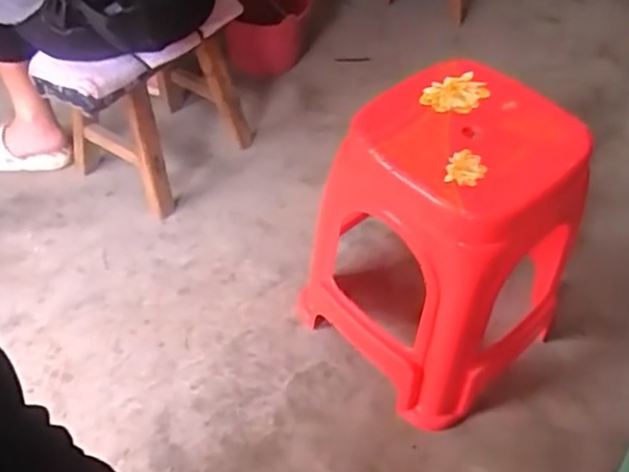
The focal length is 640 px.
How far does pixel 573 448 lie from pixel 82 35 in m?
1.09

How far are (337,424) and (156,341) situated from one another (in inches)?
15.58

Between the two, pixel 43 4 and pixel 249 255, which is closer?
pixel 43 4

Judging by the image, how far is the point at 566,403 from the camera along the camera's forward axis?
1.13m

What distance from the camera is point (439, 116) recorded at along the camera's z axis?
97.1 cm

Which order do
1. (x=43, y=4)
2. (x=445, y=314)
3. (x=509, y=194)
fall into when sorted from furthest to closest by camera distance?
(x=43, y=4)
(x=445, y=314)
(x=509, y=194)

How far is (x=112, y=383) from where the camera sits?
1.23m

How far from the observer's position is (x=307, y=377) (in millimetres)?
1214

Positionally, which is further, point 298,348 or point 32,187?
point 32,187

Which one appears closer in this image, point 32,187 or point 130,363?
point 130,363

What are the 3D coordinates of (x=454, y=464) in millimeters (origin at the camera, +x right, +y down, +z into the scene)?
(241, 393, 1092)

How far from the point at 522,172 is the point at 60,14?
0.78 metres

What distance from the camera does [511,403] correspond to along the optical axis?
45.44 inches

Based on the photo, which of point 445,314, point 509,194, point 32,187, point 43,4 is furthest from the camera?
point 32,187

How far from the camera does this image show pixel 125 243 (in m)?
1.48

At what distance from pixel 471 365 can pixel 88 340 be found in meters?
0.75

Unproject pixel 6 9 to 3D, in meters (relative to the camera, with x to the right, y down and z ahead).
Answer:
(-0.537, -0.393, 1.152)

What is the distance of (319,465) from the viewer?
108.7 centimetres

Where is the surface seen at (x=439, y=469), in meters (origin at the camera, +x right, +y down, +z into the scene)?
(0.215, 0.400, 1.086)

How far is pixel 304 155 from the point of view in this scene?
161.4 centimetres

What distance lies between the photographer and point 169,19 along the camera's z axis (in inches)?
44.58

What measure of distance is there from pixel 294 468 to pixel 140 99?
804 millimetres

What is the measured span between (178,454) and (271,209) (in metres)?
0.65
